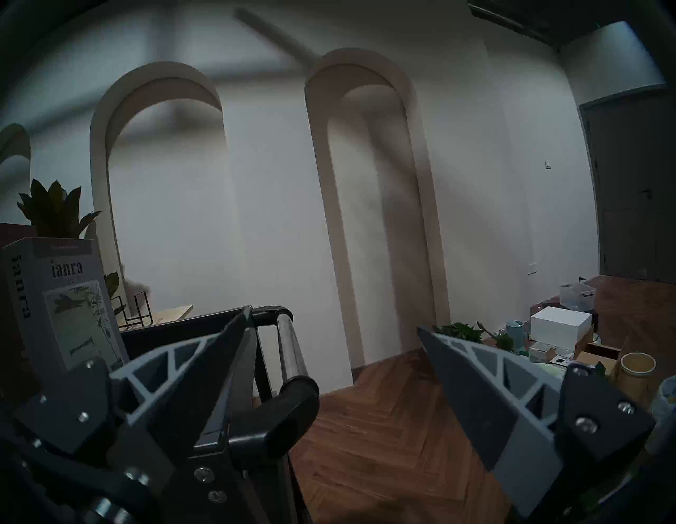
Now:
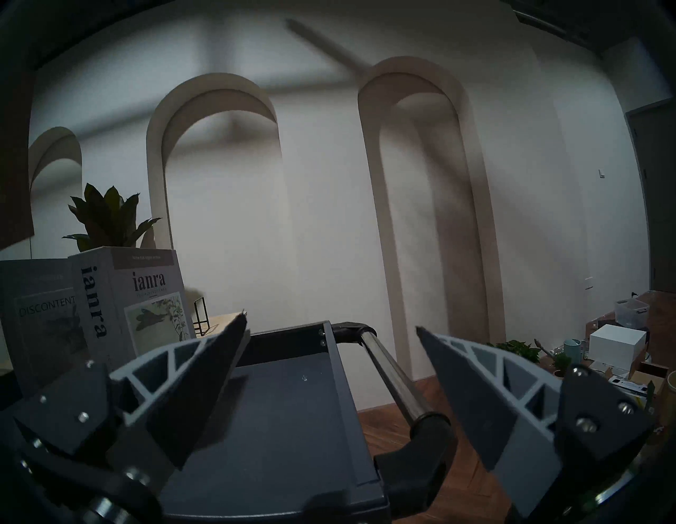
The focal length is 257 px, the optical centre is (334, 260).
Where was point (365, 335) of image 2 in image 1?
[279, 317]
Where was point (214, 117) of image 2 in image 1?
[159, 106]
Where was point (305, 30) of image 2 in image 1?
[254, 19]
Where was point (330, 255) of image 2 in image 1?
[278, 245]
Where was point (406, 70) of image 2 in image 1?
[355, 62]
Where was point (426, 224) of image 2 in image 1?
[374, 214]
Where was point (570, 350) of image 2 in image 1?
[513, 331]
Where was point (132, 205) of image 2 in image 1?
[74, 199]
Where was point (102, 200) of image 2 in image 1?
[46, 195]
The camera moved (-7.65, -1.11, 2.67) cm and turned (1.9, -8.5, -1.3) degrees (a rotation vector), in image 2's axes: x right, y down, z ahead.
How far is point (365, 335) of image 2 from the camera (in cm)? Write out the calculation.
Match in image 1: (279, 317)
Lens distortion: small
With the camera's turn undone = (279, 317) rotated by (-1.9, 8.5, 1.3) degrees = (316, 324)
Disparity in x = 316 - 365 = -49 px
Pixels from centre = 316 - 334 = -18 px
Depth = (focal length × move right - pixels from centre × move ahead) / disparity = (257 × (-7.65) - (-18) × 2.67) / (-49) = (-1966.05 - (-48.06)) / (-49) = -1917.99 / (-49) = 39.1 cm
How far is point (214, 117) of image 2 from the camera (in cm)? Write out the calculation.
Match in image 1: (159, 106)
Lens distortion: too large to triangulate
Estimated depth ≈ 157.9 cm
